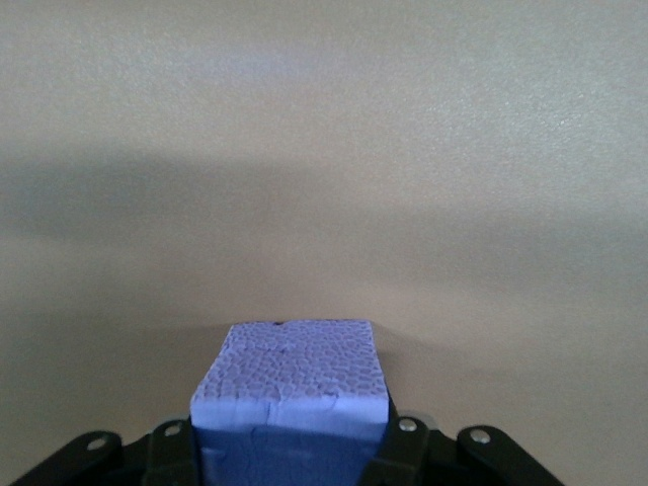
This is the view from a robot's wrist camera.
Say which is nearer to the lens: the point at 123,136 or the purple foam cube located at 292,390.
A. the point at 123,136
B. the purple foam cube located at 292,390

B

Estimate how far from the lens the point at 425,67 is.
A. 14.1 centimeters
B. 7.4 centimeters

A

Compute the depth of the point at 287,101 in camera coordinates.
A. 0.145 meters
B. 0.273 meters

A

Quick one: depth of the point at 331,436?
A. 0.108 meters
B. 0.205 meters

A

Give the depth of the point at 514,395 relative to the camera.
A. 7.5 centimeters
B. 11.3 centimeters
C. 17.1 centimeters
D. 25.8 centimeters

C

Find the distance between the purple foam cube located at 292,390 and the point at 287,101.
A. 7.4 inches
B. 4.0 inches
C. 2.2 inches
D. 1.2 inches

B

